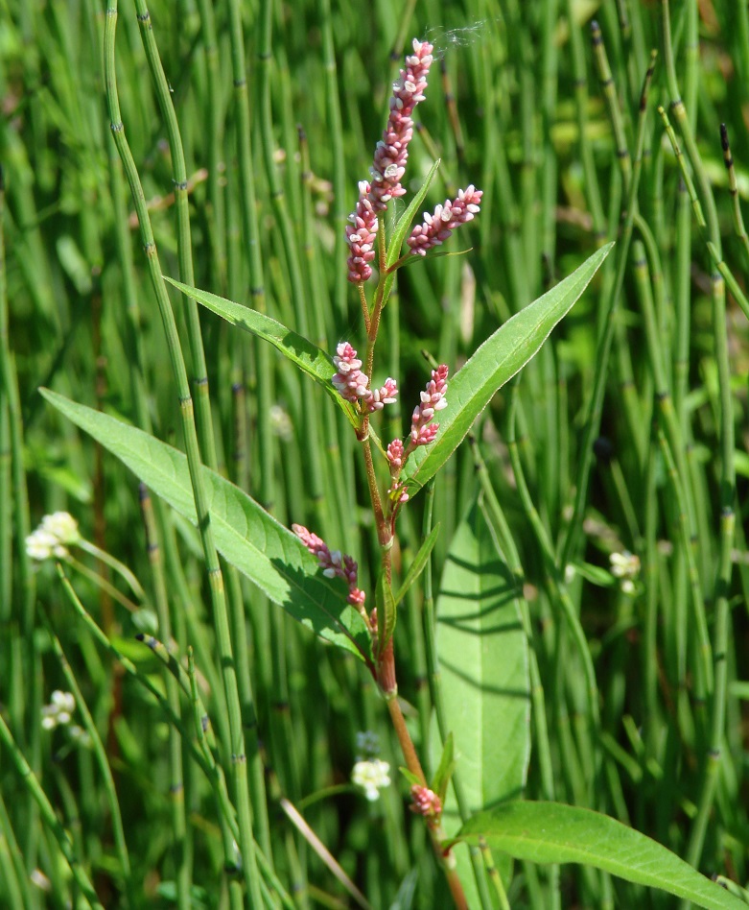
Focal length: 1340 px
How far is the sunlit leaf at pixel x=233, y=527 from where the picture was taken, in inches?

12.0 in

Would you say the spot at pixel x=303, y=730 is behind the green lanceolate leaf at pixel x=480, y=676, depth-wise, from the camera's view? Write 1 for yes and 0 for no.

1

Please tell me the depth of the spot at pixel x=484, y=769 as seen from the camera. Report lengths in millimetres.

336 mm

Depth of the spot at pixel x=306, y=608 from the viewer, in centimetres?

29.7 cm

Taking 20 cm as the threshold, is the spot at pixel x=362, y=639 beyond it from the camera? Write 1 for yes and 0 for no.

1

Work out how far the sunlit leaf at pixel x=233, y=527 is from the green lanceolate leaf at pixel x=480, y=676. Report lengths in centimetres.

8.3 cm

